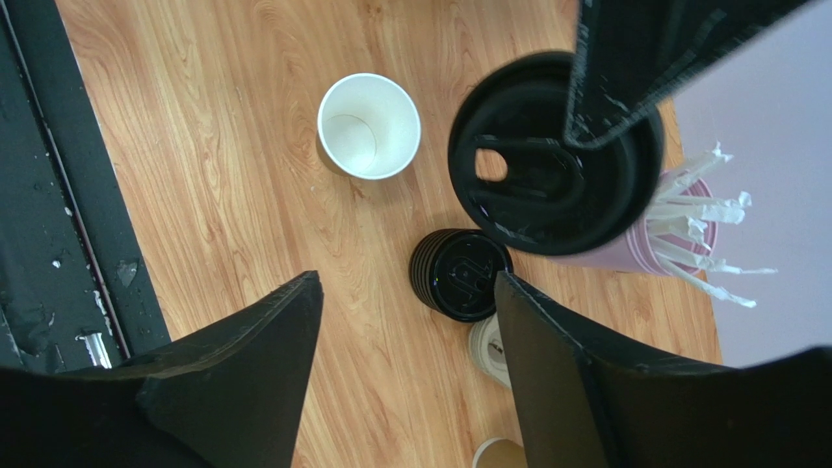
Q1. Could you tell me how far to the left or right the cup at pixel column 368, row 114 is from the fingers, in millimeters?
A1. Just about 42 mm to the left.

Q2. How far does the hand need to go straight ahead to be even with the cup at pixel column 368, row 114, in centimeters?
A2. 27.0 cm more.

